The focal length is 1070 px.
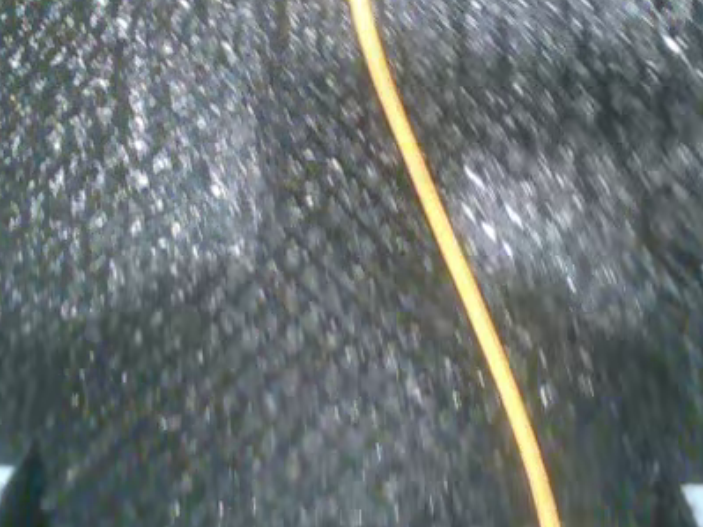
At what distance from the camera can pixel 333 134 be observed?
13.17 inches

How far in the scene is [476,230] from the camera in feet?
1.095

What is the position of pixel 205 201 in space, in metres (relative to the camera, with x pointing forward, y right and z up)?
(0.334, -0.046, 0.019)

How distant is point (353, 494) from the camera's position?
0.329m

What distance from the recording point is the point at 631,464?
32.8cm

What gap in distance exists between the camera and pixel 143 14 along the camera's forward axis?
1.100 feet

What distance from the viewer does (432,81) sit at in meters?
0.335

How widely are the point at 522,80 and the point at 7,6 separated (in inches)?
6.40

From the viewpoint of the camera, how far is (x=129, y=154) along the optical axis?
1.095 ft

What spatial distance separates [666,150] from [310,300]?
0.393 ft

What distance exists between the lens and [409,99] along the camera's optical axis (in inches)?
13.17

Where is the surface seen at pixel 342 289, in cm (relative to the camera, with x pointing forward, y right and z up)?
(33.3, -0.3, -0.8)

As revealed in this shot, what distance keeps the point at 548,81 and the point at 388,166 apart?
0.186 feet

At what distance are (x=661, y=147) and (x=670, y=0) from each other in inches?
1.80
